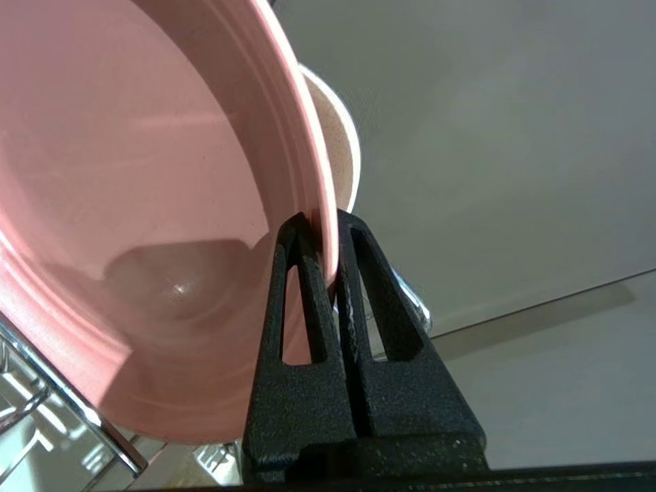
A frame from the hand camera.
<question>Estimate the camera's range to point (65, 285). Use meters.</question>
<answer>0.186 meters.</answer>
<question>Distance between point (37, 251) and point (116, 294) please
Use meters.</question>
<answer>0.040 meters.</answer>
<question>Compute the depth of point (37, 251) in camera coordinates. Use meters.</question>
<answer>0.186 meters.</answer>
<question>what depth is point (42, 224) at
Use meters.</question>
<answer>0.185 meters.</answer>
<question>need distance point (42, 224) to point (60, 236)
Use meters.</question>
<answer>0.009 meters.</answer>
